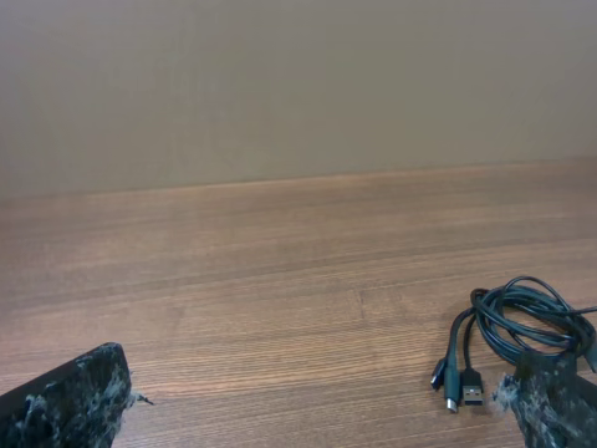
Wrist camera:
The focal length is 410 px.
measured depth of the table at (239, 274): 16.4 inches
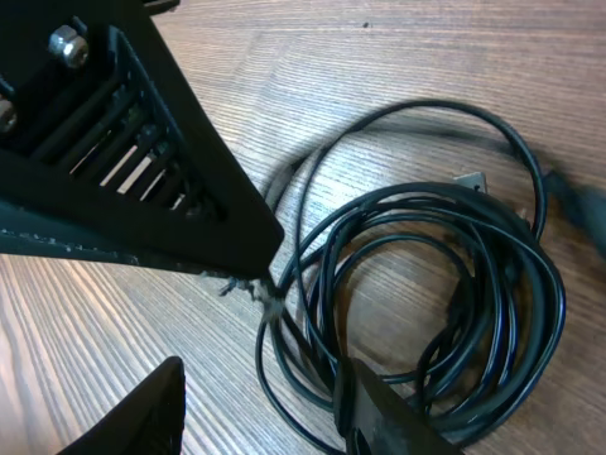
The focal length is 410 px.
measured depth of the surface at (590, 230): 6.3 inches
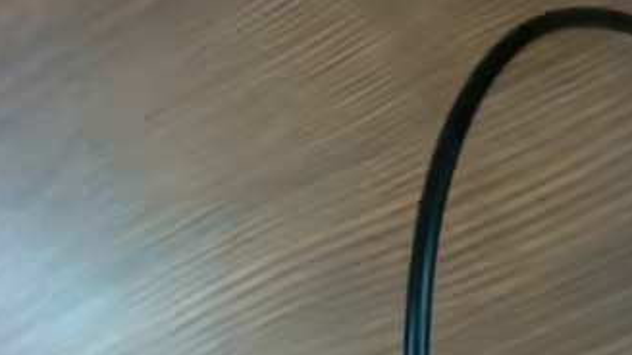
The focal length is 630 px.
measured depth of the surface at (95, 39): 6.8 inches
